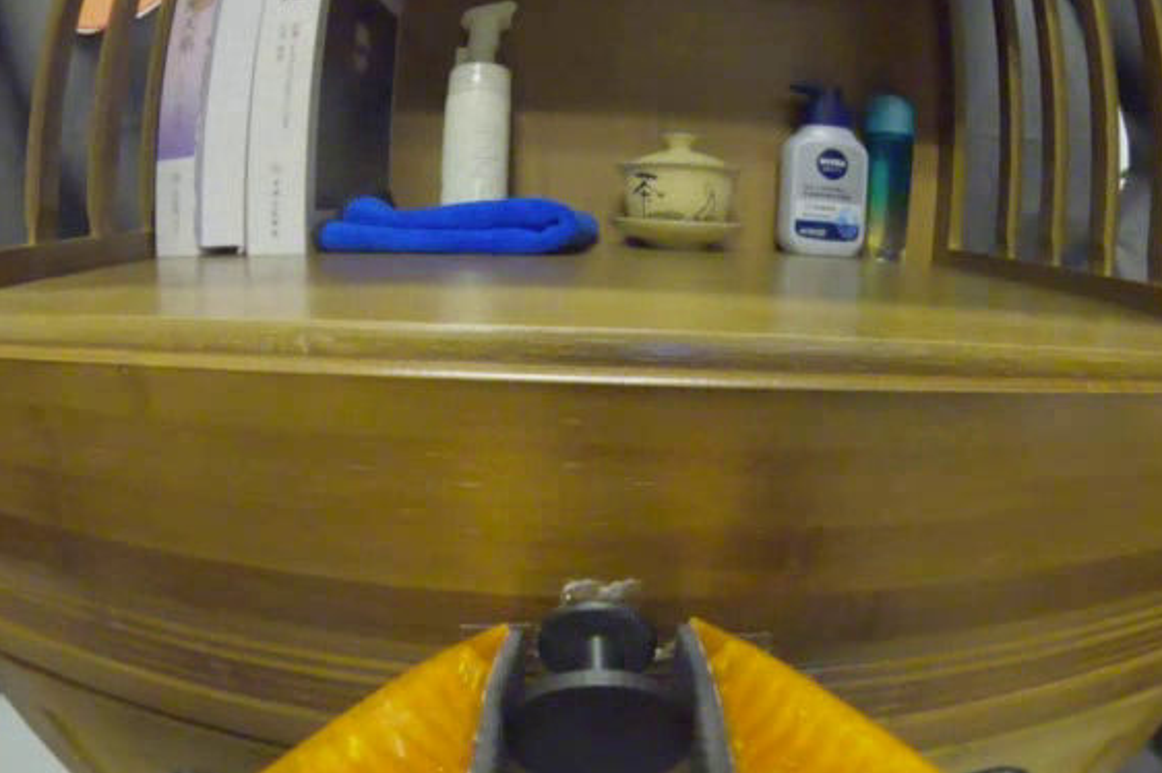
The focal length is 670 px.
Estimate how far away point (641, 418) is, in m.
0.133
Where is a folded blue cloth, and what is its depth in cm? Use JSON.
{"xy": [455, 228], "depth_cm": 33.1}
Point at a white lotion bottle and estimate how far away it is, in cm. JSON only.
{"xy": [819, 176], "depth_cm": 42.1}
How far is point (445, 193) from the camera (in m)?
0.418
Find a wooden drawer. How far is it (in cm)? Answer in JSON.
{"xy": [592, 503], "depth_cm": 13.9}
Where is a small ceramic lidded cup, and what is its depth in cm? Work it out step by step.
Pixel: (679, 187)
Endpoints: (623, 191), (732, 191)
Apparent size = 732 - 623 = 109 px
True size ≈ 6.7 cm
Distance from the camera = focal length * true size / apparent size = 670 * 6.7 / 109 = 41.2 cm
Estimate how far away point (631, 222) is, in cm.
40.1
